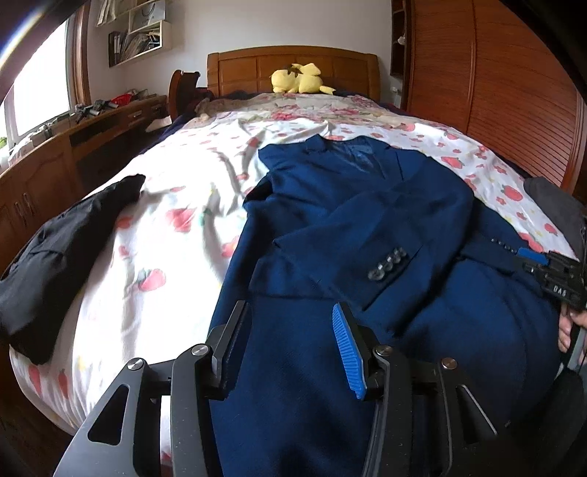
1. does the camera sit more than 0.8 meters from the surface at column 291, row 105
Yes.
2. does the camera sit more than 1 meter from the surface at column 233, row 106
Yes.
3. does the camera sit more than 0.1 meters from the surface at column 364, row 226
Yes.
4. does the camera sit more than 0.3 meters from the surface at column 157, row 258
No.
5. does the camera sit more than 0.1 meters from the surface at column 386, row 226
Yes.
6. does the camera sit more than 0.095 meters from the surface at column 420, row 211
Yes.
